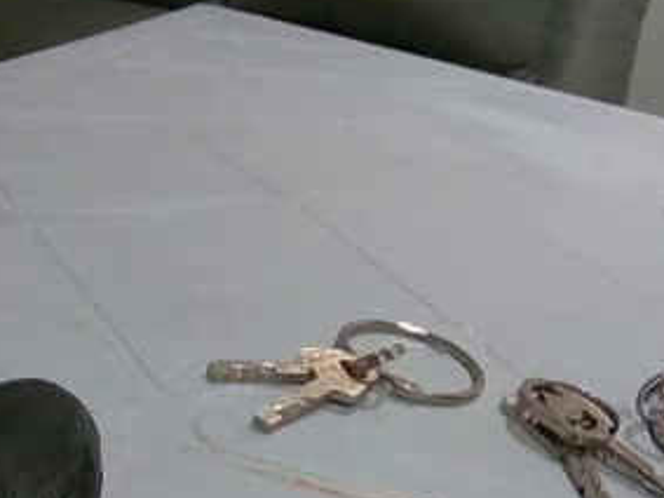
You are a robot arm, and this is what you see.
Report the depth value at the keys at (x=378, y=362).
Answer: 257 millimetres
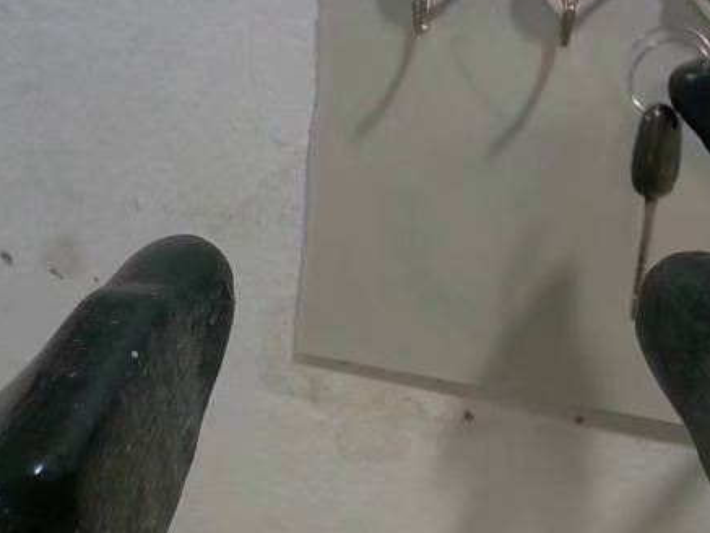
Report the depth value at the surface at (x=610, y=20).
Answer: 272 millimetres
